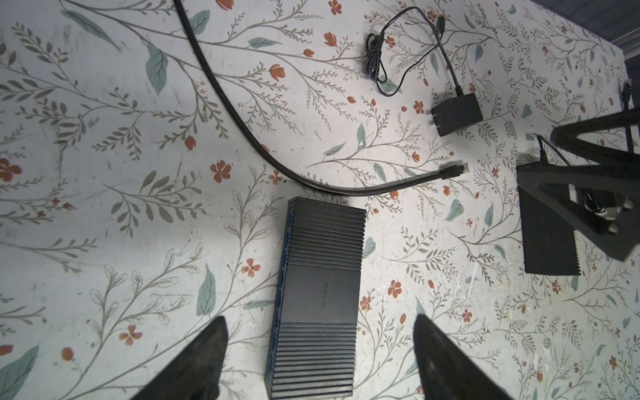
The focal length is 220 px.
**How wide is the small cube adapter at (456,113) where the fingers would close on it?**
~35 millimeters

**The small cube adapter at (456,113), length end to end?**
~55 millimeters

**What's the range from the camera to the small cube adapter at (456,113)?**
~260 millimeters

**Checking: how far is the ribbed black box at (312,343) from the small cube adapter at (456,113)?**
~272 millimeters

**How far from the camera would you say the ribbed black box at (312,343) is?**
~174 millimeters

